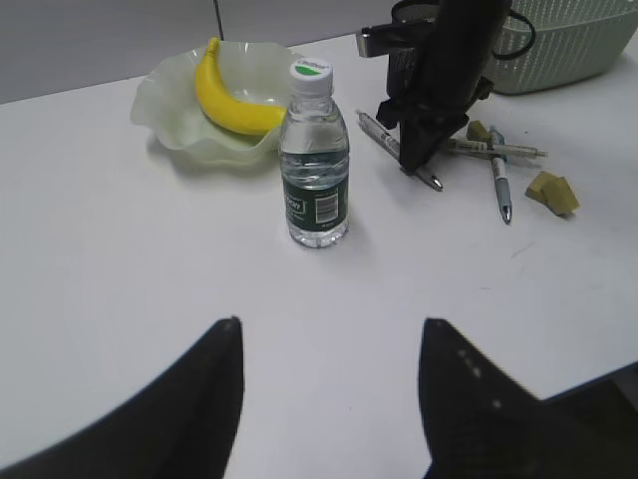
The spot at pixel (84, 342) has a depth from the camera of 0.394 m.
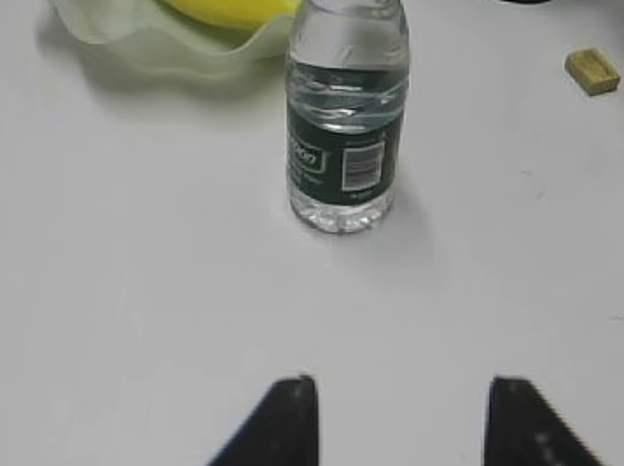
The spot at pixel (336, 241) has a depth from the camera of 0.457 m.
